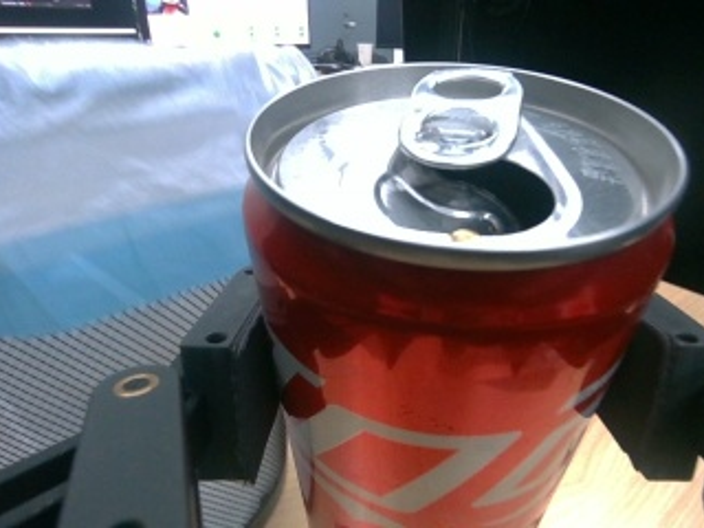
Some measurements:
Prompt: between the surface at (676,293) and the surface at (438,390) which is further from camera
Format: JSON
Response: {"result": "surface at (676,293)"}

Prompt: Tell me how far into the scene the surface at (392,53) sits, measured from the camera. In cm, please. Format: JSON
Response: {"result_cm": 239.1}

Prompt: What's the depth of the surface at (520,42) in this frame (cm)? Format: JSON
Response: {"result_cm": 149.1}

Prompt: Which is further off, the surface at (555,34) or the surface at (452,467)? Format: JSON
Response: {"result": "surface at (555,34)"}

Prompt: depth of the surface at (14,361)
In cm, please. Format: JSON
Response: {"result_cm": 20.7}

